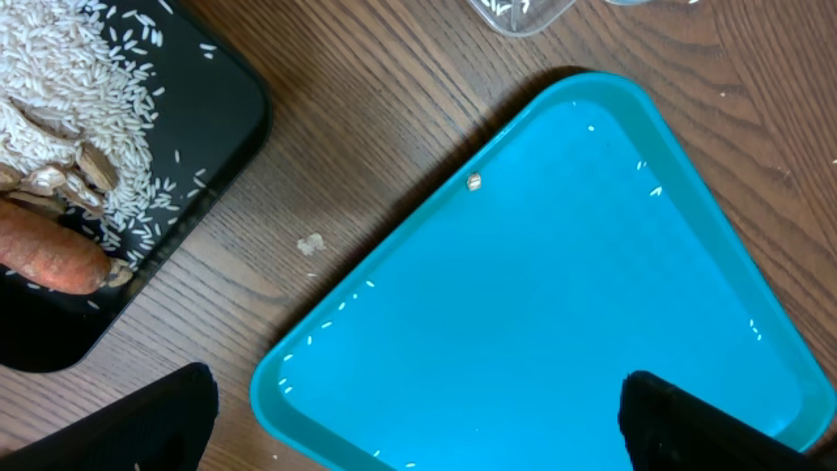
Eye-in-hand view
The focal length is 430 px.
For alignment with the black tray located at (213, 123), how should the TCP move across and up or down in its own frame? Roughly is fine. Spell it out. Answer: left by one hundred two millimetres, up by thirty millimetres
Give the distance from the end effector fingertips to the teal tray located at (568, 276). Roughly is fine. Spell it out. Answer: two hundred ten millimetres
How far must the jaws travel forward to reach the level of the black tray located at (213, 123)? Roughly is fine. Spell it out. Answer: one hundred forty-four millimetres
